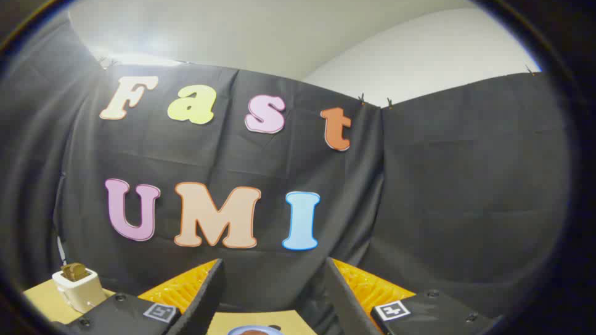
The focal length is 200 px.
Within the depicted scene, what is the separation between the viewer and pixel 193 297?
0.073 m

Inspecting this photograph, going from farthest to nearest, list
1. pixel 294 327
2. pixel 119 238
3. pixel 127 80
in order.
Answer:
pixel 127 80 → pixel 119 238 → pixel 294 327

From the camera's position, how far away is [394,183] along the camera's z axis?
0.859m

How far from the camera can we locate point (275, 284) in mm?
710

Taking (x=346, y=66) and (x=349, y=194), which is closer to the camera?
(x=349, y=194)

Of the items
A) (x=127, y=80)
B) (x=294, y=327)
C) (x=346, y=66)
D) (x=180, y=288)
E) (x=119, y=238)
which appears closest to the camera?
(x=180, y=288)

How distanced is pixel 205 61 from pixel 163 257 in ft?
3.944

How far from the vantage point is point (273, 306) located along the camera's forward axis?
26.77 inches

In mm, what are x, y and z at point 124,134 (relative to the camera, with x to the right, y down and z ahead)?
(-813, -204, 685)

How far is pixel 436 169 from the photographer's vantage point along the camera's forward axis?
674 millimetres

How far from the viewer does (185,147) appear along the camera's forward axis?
2.481 ft

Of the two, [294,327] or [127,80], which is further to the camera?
[127,80]

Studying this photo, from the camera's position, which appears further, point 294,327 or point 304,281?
point 304,281

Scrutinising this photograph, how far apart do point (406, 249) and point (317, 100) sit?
895mm

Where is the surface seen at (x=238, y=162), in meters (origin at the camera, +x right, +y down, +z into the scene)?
(-0.241, -0.024, 0.802)

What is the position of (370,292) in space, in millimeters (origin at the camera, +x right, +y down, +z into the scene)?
(42, 76, 84)

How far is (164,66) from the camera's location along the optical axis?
81.1 cm

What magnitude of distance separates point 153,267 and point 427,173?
1251mm

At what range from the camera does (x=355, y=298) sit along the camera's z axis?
7.9cm

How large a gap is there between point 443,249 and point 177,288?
814 mm

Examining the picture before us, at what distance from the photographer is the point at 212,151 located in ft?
2.562

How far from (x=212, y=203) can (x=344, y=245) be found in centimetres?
61.3

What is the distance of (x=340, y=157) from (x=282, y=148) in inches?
11.14
